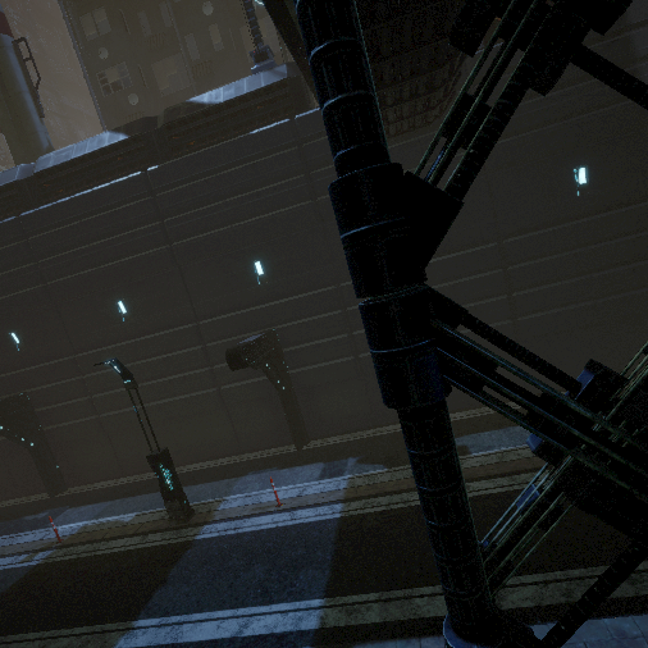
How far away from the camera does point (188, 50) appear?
82.9 ft

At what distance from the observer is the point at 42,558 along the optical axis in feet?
43.4

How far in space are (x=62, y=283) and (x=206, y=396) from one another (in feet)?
24.8

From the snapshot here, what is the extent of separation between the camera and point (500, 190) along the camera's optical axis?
561 inches

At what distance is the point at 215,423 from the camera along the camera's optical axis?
17688 mm

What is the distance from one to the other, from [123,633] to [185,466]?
371 inches

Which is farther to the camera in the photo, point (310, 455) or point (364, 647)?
point (310, 455)

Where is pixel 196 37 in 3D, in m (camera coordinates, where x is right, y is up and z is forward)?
(-7.13, 16.06, 24.99)

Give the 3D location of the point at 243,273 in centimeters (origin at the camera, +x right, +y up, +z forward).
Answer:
(-310, 191, 1644)

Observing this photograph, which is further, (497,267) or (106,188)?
(106,188)

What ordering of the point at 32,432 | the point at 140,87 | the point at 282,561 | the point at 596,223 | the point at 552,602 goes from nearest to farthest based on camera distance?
1. the point at 552,602
2. the point at 282,561
3. the point at 596,223
4. the point at 32,432
5. the point at 140,87

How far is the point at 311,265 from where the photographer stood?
15880 mm

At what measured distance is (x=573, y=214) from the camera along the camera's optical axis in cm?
1392

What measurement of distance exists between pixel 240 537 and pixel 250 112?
14358 millimetres

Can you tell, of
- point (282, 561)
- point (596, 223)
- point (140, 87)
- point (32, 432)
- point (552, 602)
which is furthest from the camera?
point (140, 87)

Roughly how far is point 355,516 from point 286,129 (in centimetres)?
1296

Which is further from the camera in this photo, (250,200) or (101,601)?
(250,200)

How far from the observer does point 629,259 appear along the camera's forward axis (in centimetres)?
1358

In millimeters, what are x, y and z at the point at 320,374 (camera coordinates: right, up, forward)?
(-100, -2064, 16241)

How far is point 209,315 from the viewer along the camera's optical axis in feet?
56.4

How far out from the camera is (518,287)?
1440cm

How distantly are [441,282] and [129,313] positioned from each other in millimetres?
12701

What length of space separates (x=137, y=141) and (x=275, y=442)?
1312cm
